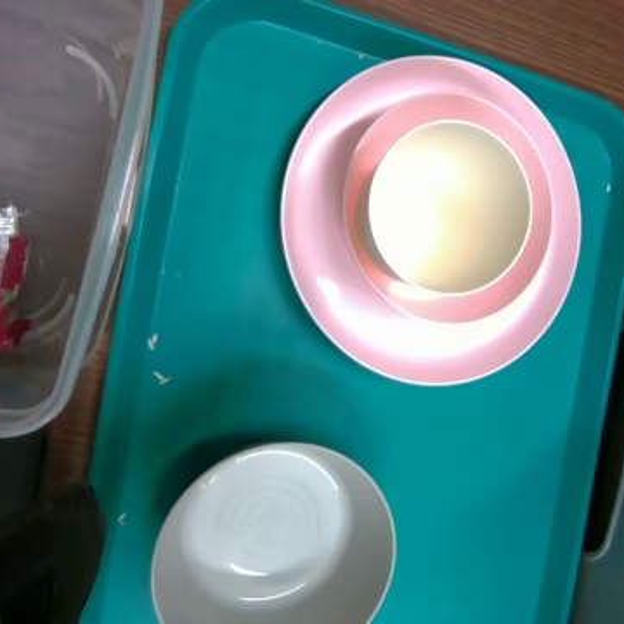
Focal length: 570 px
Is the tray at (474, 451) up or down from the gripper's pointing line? down
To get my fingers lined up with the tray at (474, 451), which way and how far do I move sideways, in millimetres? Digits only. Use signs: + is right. +63
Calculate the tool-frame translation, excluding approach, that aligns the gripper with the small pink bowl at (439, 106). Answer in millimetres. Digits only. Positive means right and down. +33, -41
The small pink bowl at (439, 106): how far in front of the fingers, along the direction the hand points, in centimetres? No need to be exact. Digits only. 23
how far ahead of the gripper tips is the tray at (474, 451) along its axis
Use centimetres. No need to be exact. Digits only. 21
